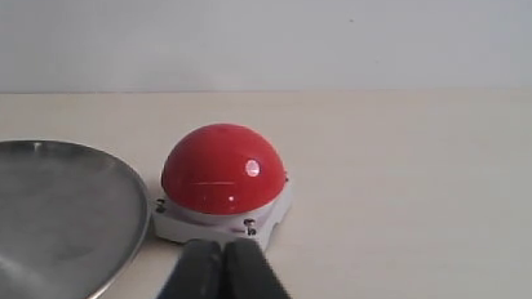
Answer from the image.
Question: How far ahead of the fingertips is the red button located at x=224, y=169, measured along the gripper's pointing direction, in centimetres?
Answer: 30.7 centimetres

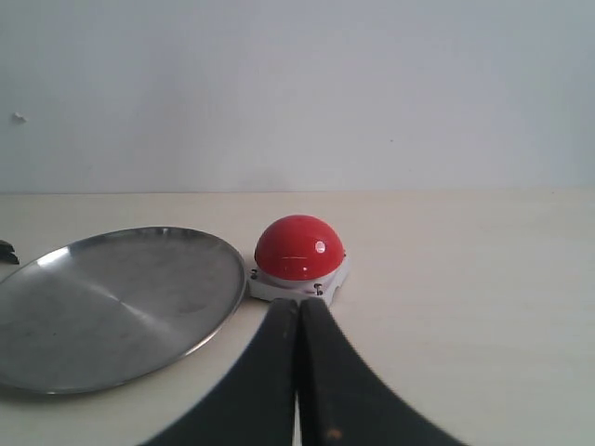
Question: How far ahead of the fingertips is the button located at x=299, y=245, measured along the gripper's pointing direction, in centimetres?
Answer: 30.7 centimetres

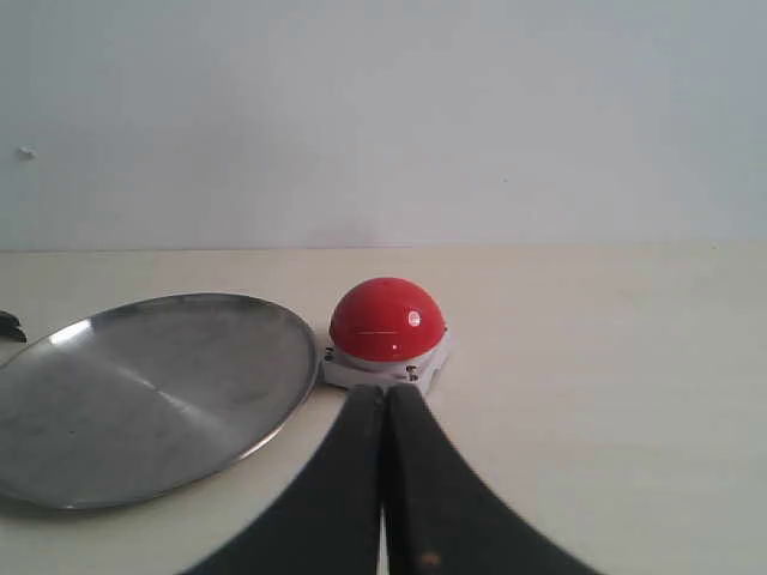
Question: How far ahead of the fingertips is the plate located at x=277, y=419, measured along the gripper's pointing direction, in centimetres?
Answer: 26.6 centimetres

